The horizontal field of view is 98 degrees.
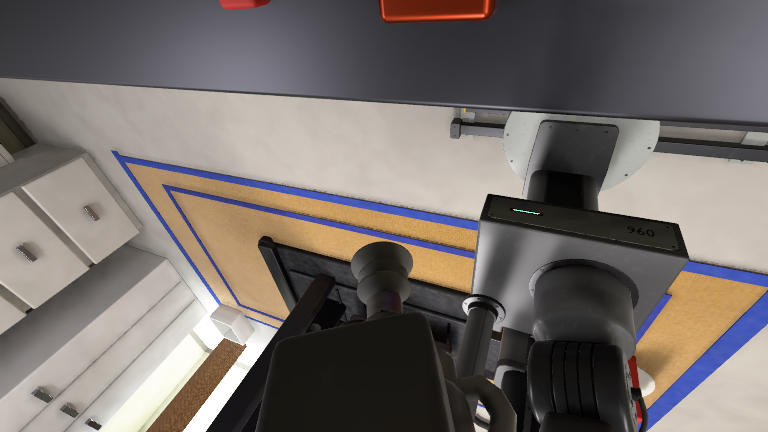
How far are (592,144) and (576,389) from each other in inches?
34.20

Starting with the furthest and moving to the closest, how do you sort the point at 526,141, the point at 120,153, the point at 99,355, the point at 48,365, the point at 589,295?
the point at 99,355, the point at 48,365, the point at 120,153, the point at 526,141, the point at 589,295

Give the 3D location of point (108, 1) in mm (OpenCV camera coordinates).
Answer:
(-459, -357, 558)

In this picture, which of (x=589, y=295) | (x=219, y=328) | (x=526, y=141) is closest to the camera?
(x=589, y=295)

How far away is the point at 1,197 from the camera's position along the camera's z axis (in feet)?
8.295

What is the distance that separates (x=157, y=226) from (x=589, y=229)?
156.05 inches

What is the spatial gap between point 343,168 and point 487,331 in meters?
1.414

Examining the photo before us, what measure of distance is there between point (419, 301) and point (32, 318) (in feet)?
13.128

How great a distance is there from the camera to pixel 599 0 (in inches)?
12.46

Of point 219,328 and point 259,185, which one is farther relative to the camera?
point 219,328

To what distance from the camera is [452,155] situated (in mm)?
1572

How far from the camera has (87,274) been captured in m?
3.831

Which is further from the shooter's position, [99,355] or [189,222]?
[99,355]

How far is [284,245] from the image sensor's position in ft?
8.676

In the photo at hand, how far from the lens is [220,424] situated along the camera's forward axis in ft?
5.993

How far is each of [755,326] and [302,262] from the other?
2.559 metres

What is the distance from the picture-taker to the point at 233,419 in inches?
72.43

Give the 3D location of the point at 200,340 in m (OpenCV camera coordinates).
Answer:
(-3.138, 2.129, 5.731)

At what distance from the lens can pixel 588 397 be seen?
0.410 m

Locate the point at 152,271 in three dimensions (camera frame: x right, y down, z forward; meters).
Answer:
(-2.604, 0.624, 3.770)

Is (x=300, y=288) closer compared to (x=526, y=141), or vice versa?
(x=526, y=141)

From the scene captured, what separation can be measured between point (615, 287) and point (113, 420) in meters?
6.405

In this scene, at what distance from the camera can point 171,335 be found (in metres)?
4.135
